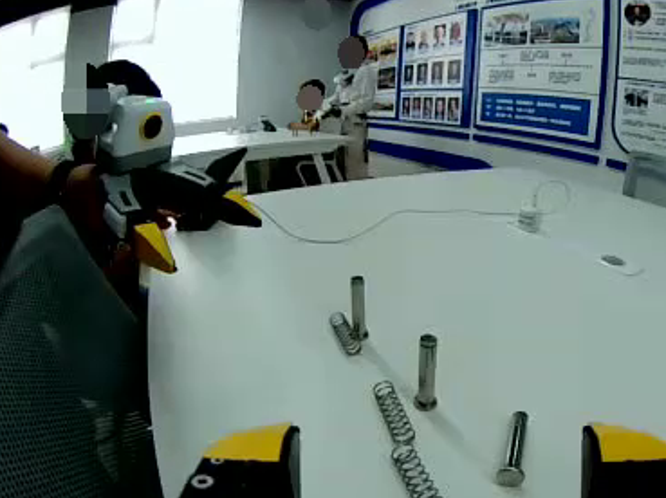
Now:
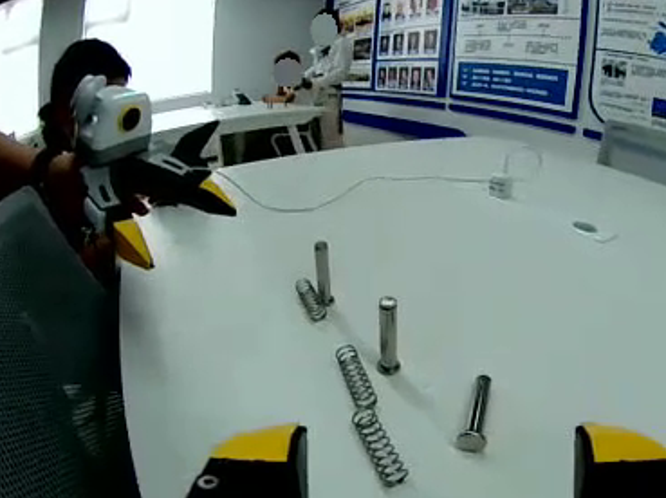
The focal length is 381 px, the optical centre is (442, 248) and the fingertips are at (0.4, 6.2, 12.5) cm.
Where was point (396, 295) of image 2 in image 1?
[435, 331]
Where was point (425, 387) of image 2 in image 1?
[462, 422]
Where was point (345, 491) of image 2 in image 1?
out of view
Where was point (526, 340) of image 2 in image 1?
[559, 374]
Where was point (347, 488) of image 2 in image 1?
out of view
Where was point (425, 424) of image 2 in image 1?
[463, 460]
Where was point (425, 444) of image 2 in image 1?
[463, 480]
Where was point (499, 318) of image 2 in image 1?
[532, 353]
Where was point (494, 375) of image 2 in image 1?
[530, 411]
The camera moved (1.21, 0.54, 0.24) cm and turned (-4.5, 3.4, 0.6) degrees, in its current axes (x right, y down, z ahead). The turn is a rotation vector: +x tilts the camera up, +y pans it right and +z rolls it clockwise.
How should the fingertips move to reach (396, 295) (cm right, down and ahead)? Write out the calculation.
In image 1: (435, 331)
Lens distortion: too large to triangulate
Depth by eye ≈ 35.5 cm
Right of the camera = (x - centre x) * depth / focal length = (396 - 442) * 35.5 / 381 = -4.3 cm
Down from the camera = (y - centre y) * depth / focal length = (295 - 248) * 35.5 / 381 = 4.4 cm
Offset = (right, down, depth) - fingertips = (-4.3, 4.4, 35.5) - (0.4, 6.2, 12.5) = (-4.7, -1.8, 23.0) cm
Between the fingers? no
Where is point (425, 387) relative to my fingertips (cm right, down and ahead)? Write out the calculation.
In image 1: (462, 422)
Lens distortion: too large to triangulate
Depth by eye ≈ 25.0 cm
Right of the camera ≈ -1.2 cm
Down from the camera ≈ 9.5 cm
Offset = (right, down, depth) - fingertips = (-1.2, 9.5, 25.0) - (0.4, 6.2, 12.5) = (-1.6, 3.3, 12.5) cm
Between the fingers? no
